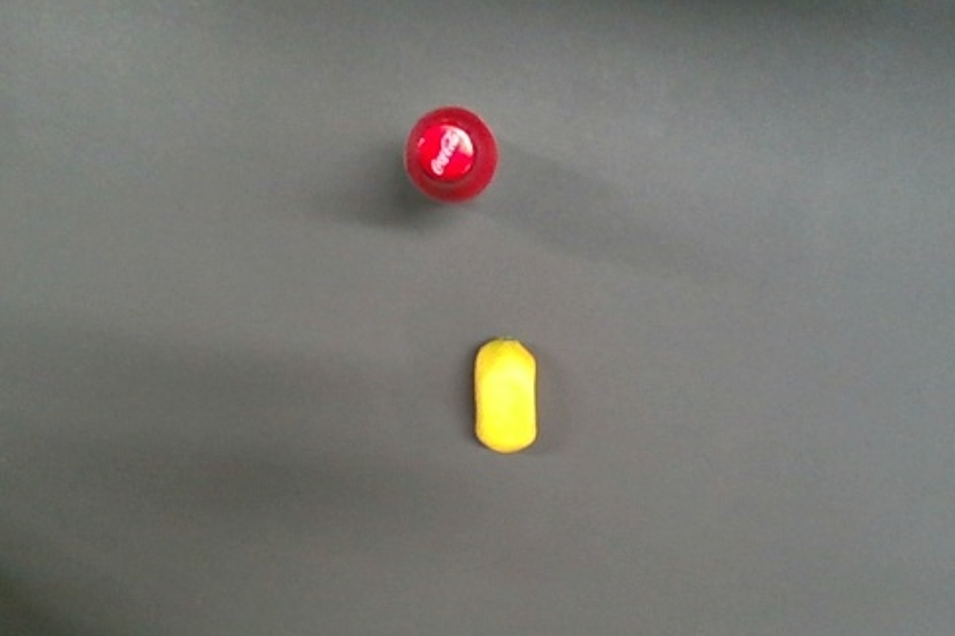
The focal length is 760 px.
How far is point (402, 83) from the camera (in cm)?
49.7
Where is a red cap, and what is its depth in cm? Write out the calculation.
Position in the image: (451, 150)
Edge pixels: (451, 107), (451, 199)
Span in pixels = 199 - 107 = 92 px
True span ≈ 4.3 cm
Distance from the camera = focal length · true span / span in pixels = 760 · 4.3 / 92 = 35.5 cm
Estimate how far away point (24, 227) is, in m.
0.529
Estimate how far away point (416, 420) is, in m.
0.566
